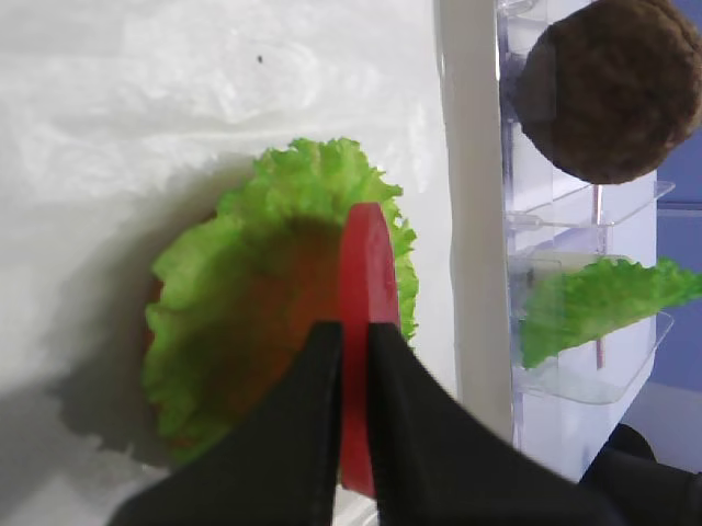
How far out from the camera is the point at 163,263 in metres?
0.130

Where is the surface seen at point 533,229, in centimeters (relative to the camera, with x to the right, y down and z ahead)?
(10.4, -0.5, 30.9)

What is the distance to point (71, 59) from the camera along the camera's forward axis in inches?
5.27

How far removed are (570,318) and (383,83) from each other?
0.183 meters

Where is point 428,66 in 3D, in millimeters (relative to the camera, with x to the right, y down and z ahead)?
(34, -78, 244)

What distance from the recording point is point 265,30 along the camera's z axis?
177 millimetres

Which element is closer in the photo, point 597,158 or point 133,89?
point 133,89

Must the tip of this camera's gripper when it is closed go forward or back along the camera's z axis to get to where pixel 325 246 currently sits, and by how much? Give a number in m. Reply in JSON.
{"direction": "forward", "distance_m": 0.034}

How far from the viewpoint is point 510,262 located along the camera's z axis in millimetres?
323

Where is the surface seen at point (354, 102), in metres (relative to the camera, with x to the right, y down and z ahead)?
(0.001, -0.053, 0.209)

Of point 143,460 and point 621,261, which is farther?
point 621,261

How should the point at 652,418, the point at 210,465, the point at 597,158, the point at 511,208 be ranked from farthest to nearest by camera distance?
the point at 652,418 > the point at 511,208 > the point at 597,158 > the point at 210,465

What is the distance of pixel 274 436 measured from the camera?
73mm

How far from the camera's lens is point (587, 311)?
0.308 m

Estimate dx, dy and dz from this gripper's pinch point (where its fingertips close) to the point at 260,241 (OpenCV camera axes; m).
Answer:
(-0.026, -0.027, 0.024)

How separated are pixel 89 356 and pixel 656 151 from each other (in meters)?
0.247

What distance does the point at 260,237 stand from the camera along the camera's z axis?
0.145m

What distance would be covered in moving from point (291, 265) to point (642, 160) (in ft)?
0.637

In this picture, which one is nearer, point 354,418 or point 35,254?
point 354,418

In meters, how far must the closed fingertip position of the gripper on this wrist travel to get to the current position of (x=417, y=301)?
0.131

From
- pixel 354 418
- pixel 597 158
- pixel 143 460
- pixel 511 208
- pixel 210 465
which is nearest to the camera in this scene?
pixel 210 465

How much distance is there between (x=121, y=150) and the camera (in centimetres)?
14.4

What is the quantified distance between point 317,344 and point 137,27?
10.1 centimetres

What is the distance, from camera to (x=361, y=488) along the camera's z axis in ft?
0.371

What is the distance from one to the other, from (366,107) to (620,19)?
13.4 cm

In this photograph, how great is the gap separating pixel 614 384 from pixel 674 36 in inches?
7.98

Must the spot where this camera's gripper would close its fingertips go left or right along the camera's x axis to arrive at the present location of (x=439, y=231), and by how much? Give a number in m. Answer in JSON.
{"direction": "right", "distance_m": 0.041}
